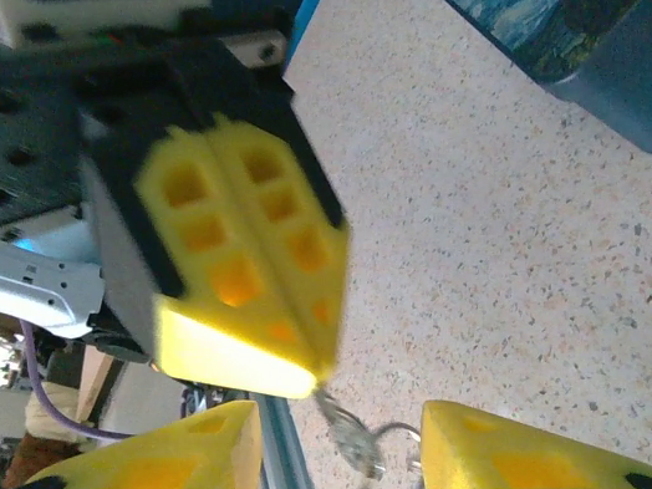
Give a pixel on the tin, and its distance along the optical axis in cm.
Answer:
(580, 15), 15.9 cm

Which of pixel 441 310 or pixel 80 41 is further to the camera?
pixel 441 310

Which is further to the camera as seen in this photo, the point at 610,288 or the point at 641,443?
the point at 610,288

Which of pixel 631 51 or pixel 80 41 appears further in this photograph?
pixel 631 51

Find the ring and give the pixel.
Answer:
(400, 477)

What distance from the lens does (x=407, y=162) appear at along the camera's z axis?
1.148ft

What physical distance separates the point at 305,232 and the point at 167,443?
0.192 ft

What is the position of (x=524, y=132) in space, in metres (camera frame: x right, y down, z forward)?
(0.109, -0.061, 0.264)

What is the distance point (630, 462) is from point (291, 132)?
3.80 inches

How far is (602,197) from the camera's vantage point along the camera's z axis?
0.704 ft

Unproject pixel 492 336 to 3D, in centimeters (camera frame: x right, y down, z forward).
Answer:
(8.4, 4.7, 24.5)

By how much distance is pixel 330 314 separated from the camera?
11.2 centimetres

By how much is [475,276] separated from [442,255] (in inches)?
1.26

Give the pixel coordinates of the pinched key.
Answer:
(350, 432)

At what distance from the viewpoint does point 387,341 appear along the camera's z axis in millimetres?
313

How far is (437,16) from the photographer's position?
37.1cm

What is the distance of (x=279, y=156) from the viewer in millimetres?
120

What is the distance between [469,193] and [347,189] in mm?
142

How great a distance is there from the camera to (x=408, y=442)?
273 mm

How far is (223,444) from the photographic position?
0.239 ft
